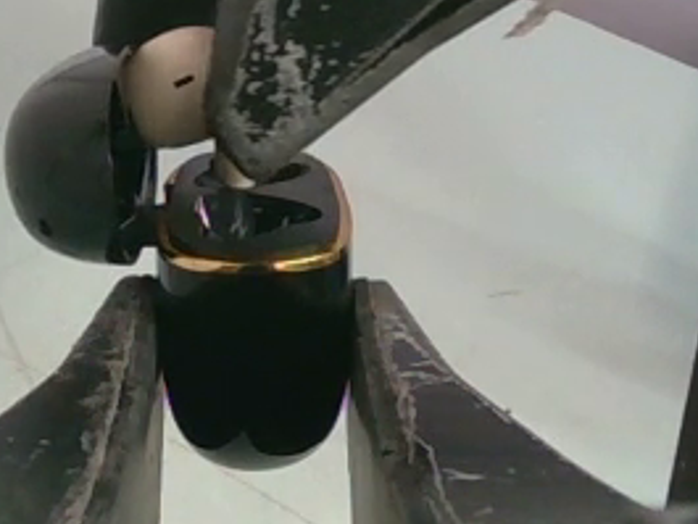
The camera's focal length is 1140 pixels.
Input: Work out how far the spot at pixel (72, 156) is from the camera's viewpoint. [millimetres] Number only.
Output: 119
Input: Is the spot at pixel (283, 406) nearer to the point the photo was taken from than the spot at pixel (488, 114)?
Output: yes
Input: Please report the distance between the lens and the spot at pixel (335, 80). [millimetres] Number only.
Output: 135
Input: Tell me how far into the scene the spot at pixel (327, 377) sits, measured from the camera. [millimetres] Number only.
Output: 126
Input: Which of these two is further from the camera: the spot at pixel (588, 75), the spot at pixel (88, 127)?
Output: spot at pixel (588, 75)
